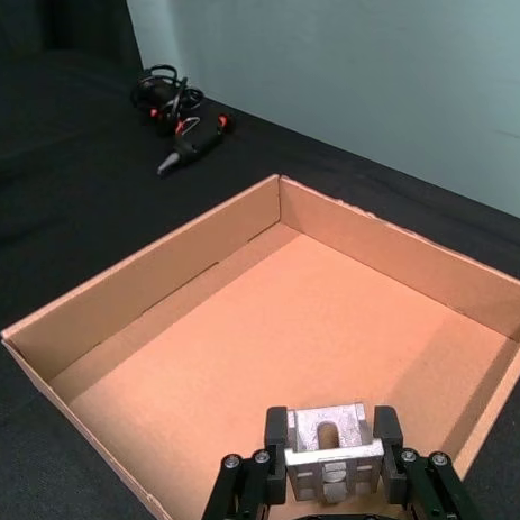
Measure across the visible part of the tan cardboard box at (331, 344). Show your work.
Actual span ~ 21.2 cm
Opposite edges: (115, 470), (476, 261)
Span in pixels = sqrt((476 - 115)**2 + (470 - 261)**2) = 417 px
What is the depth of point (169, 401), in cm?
22.8
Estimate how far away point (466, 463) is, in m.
0.165
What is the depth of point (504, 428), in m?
0.221
